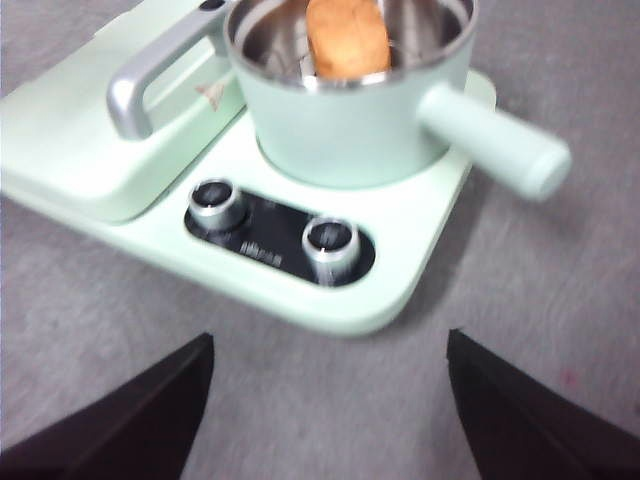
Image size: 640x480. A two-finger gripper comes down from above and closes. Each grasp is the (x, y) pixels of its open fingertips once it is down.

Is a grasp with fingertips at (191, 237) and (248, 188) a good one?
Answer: Yes

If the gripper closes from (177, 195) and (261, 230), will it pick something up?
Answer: Yes

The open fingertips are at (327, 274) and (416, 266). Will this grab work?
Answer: No

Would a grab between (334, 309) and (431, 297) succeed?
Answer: No

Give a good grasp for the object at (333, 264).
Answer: [[288, 259], [376, 245]]

